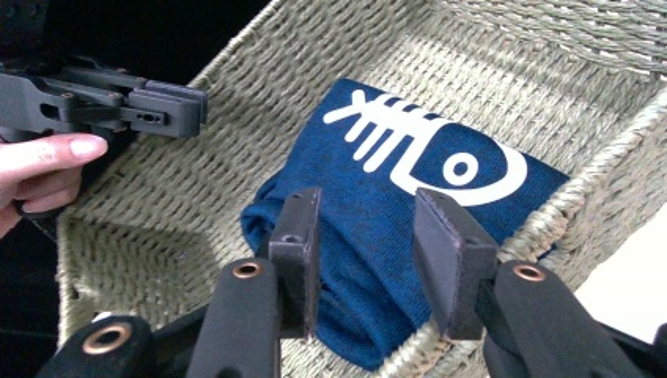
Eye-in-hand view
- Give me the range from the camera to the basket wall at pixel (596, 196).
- 11.3 cm
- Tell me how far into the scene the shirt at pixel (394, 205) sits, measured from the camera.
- 20.8 cm
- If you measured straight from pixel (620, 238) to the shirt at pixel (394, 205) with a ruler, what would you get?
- 11.9 cm
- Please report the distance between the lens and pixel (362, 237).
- 20.9 cm
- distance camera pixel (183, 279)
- 33.6 cm
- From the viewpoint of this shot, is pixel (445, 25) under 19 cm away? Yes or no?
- no
